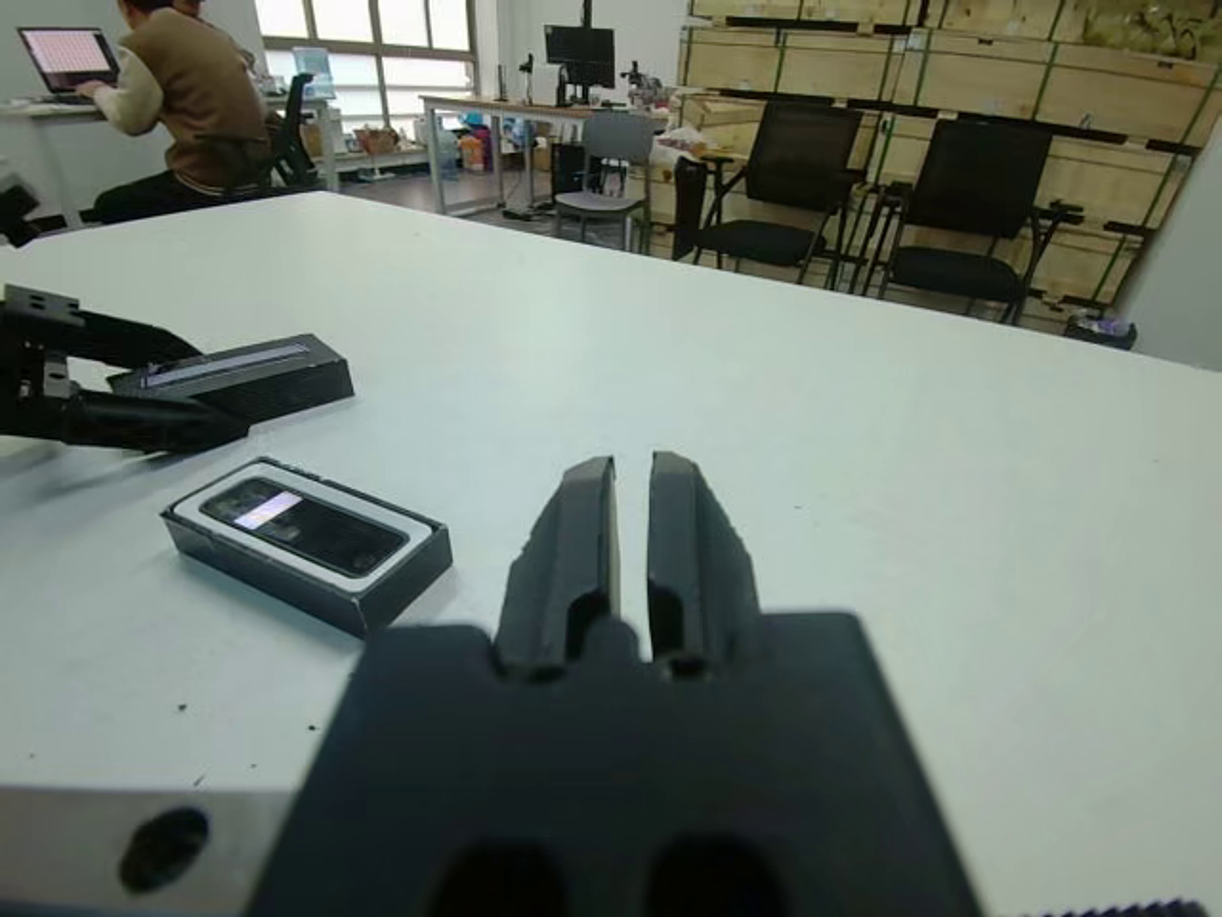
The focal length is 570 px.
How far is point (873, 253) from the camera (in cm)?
249.2
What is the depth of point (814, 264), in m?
2.64
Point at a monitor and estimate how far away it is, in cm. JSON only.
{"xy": [69, 58], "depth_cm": 201.0}
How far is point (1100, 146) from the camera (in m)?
2.04
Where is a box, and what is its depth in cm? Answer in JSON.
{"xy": [358, 606], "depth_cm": 19.8}
